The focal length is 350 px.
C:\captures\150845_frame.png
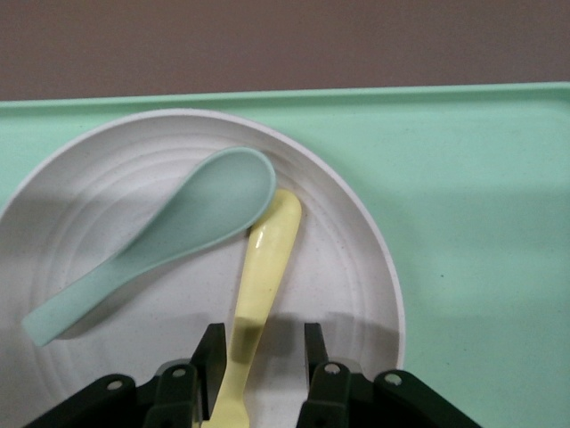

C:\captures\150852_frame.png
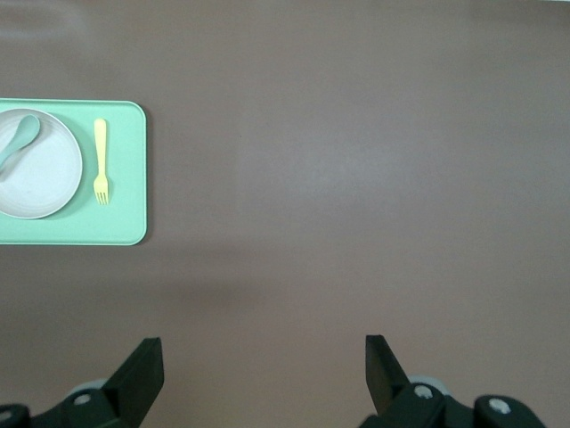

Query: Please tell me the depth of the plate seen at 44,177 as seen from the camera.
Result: Depth: 0.632m.
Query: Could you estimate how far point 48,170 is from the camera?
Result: I'd estimate 0.632m.
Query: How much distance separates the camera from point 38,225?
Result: About 0.637m from the camera.
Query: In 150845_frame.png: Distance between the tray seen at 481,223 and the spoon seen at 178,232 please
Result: The distance is about 0.150m.
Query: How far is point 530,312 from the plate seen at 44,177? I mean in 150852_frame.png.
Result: Straight line: 0.969m.
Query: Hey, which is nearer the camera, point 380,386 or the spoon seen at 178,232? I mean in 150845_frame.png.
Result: Point 380,386 is nearer.
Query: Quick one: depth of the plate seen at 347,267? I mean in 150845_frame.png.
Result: The depth is 0.174m.
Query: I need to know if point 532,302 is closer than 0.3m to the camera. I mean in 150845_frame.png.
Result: yes
